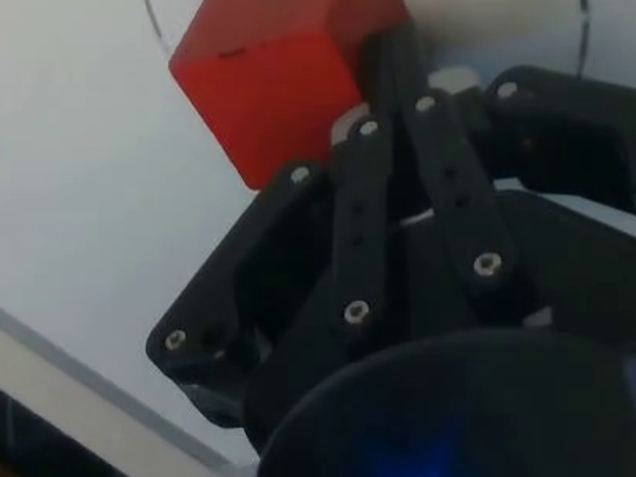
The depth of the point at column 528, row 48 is 0.285m.
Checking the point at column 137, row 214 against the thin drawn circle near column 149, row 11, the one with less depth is the thin drawn circle near column 149, row 11.
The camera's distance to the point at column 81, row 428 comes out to 0.577m.
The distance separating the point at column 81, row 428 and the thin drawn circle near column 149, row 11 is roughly 0.337m.
